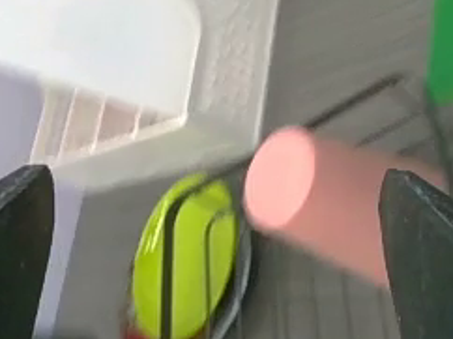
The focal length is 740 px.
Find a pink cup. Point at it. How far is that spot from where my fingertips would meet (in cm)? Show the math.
Where the fingertips would meet: at (213, 183), depth ≈ 14.9 cm
Pink cup: at (313, 188), depth ≈ 40.0 cm
Forward = object depth - fingertip depth = 40.0 - 14.9 = 25.1 cm
Right of the fingertips ≈ 5.0 cm
Down from the fingertips ≈ 3.3 cm
Straight-line distance = √(forward² + right² + down²) = √(25.1² + 5.0² + 3.3²) = 25.8 cm
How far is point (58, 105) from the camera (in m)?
0.90
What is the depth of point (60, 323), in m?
0.87
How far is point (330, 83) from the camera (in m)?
0.65
